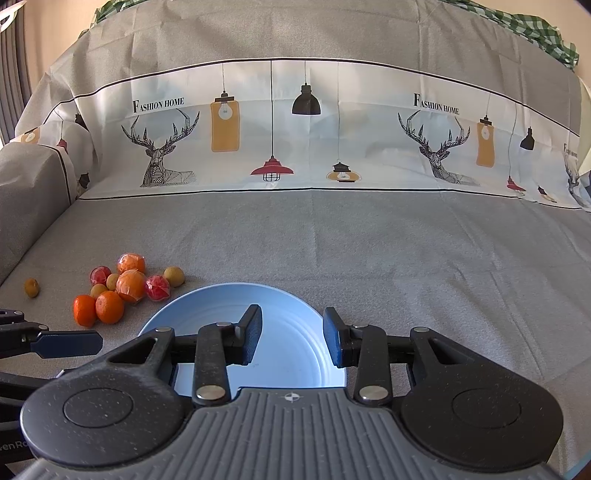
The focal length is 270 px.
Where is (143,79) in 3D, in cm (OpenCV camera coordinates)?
(-33.0, -37.1, 46.0)

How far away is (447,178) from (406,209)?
18.7 centimetres

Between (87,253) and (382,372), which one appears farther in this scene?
(87,253)

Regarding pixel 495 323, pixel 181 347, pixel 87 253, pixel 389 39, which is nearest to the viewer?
pixel 181 347

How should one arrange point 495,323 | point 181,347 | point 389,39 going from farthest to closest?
point 389,39
point 495,323
point 181,347

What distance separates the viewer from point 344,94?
0.499 meters

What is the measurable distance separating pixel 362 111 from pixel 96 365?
59.0 centimetres

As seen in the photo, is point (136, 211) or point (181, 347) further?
point (136, 211)

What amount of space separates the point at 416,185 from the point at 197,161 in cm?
44.9

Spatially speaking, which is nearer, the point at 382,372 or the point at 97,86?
the point at 382,372

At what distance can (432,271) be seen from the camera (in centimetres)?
33.5

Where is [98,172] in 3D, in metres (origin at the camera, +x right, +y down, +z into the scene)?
(-0.470, -0.182, 0.529)

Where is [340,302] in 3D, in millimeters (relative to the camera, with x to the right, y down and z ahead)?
(53, 62, 305)

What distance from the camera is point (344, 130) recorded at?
53.0 centimetres

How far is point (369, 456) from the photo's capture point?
0.037 m

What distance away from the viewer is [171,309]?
26.3cm

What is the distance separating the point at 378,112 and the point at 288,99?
19.1cm

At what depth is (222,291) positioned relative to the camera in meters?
0.286

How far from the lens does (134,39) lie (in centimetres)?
41.0

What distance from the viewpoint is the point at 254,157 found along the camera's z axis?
21.43 inches

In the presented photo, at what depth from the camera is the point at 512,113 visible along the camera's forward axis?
1.572 ft

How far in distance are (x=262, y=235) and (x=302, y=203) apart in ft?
0.329

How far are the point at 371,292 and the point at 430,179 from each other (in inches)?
13.35
